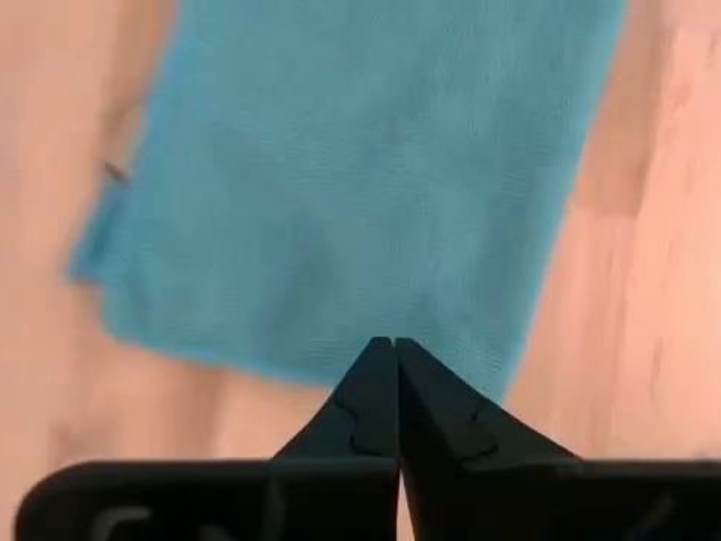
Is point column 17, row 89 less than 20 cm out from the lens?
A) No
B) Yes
B
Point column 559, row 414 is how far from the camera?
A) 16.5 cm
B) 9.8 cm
A
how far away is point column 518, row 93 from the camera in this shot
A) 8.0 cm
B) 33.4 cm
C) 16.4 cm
C
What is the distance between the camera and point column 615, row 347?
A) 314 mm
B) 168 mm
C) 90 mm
B
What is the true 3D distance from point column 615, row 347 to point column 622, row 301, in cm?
1.6 cm
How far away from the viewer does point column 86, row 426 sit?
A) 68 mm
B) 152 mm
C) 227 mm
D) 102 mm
B
